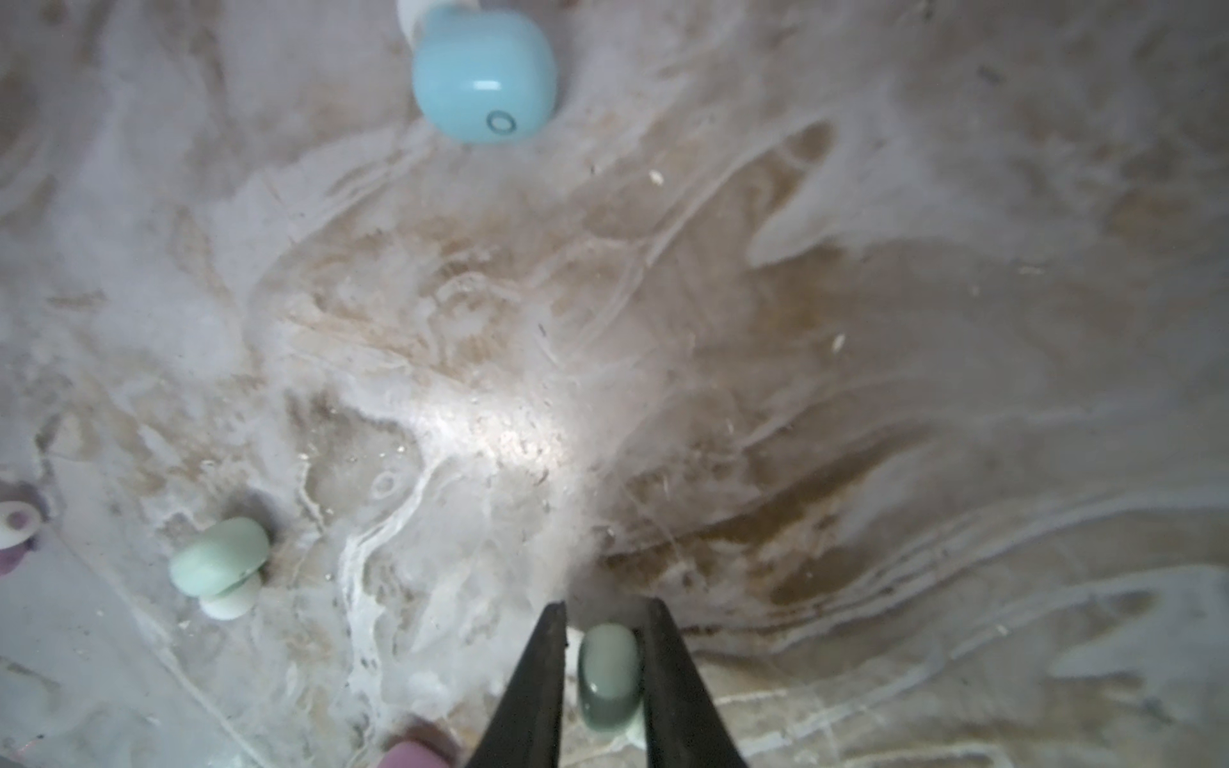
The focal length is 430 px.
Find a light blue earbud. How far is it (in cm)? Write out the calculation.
Position in the image: (486, 70)
Edges: (412, 72), (557, 81)
Size in pixels = √((557 - 412)² + (81 - 72)²) = 145 px
Actual size ≈ 2.1 cm
Distance = focal length × actual size / size in pixels = 430 × 2.1 / 145 = 6.2 cm
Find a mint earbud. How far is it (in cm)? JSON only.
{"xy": [608, 672], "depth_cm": 8.8}
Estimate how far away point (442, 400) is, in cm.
9.1
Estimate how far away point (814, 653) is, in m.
0.090
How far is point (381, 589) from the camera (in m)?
0.109
